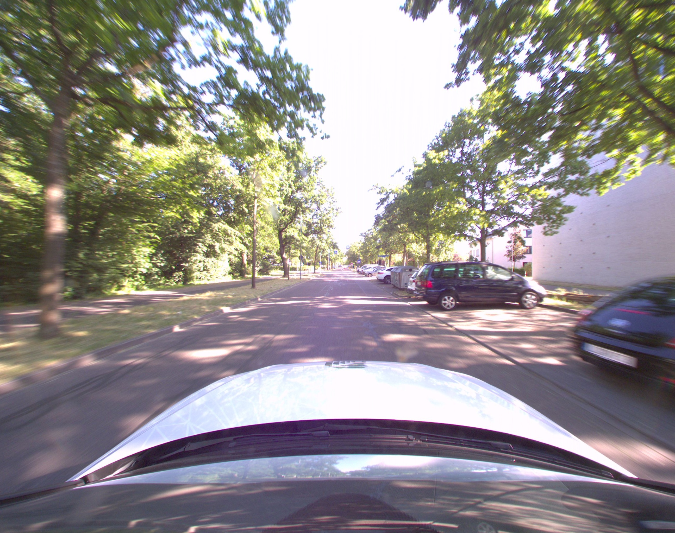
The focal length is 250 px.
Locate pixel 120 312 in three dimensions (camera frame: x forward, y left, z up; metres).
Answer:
(8.23, 7.21, -1.53)

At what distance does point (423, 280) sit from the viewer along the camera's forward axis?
366 inches

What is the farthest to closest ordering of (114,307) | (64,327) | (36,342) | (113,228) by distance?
(113,228)
(114,307)
(64,327)
(36,342)

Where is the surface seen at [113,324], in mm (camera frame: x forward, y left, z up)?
(6674, 6052, -1547)

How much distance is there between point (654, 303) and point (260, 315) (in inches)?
340

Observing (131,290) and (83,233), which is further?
(131,290)

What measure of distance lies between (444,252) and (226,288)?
6615cm

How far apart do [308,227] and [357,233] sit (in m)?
19.4

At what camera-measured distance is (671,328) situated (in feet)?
8.70

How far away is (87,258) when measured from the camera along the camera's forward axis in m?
11.3

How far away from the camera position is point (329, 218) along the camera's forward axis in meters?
32.3

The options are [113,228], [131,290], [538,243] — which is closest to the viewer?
[113,228]

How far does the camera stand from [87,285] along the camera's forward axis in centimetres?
1146

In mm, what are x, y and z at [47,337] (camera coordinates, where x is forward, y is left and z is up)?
(5233, 6101, -1481)

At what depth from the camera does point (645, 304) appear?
2.98m

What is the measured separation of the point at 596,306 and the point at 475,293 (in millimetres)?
5642

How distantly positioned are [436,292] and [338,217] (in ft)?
96.6

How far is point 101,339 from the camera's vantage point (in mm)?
5439

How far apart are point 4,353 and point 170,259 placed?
20.8 meters

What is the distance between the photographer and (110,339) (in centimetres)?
544

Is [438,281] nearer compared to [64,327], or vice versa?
[64,327]

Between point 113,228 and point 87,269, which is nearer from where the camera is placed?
point 87,269

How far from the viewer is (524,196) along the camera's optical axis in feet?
51.0
